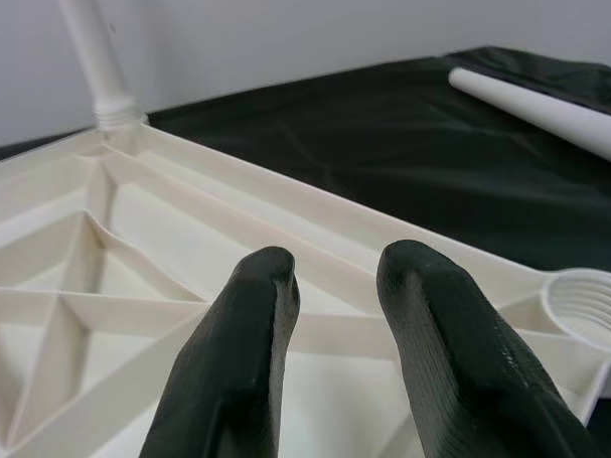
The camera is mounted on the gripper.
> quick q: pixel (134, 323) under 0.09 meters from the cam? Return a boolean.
False
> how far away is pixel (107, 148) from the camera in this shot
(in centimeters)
Approx. 39.6 centimeters.
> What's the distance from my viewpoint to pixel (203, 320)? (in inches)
Approx. 2.7 inches.
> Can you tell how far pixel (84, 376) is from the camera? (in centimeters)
Approx. 20.4 centimeters.
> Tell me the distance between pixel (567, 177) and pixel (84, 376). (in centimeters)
Approx. 37.0 centimeters.
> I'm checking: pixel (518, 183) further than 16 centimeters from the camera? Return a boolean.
True
